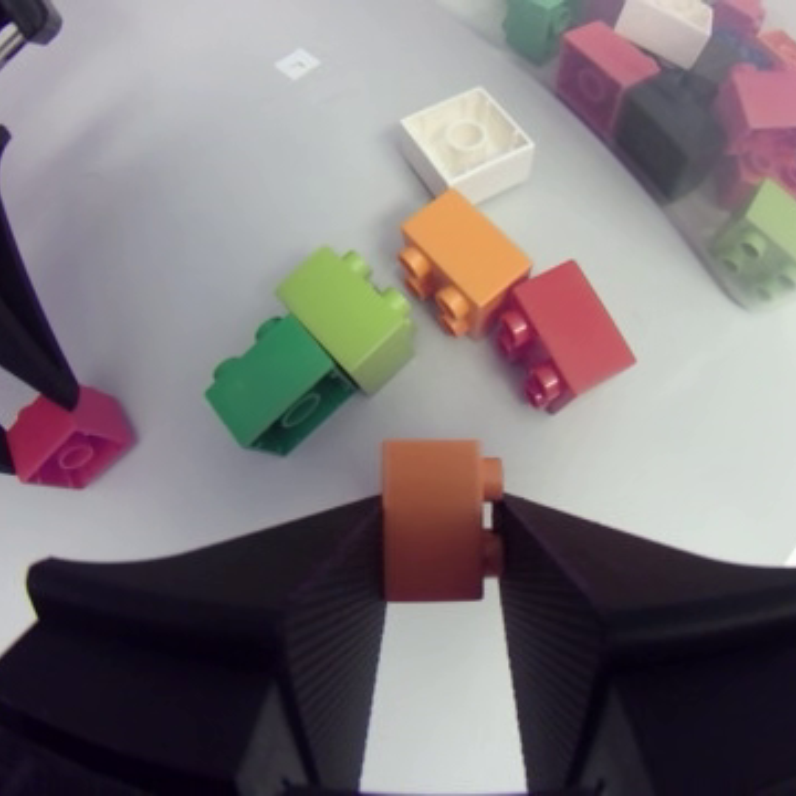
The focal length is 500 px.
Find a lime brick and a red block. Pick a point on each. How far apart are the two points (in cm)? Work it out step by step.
Lime brick: at (348, 315), depth ≈ 12.3 cm
Red block: at (569, 332), depth ≈ 12.1 cm
Difference across the image ≈ 5.5 cm
Depth difference = 12.3 - 12.1 = 0.2 cm
Straight-line distance = sqrt(difference across the image^2 + depth difference^2) = sqrt(5.5^2 + 0.2^2) = 5.5 cm
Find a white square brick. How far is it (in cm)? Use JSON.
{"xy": [469, 144], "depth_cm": 14.9}
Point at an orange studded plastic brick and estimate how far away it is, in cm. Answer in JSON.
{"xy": [436, 516], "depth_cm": 9.0}
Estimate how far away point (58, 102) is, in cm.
19.4
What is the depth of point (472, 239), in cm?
12.8
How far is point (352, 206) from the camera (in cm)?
16.6
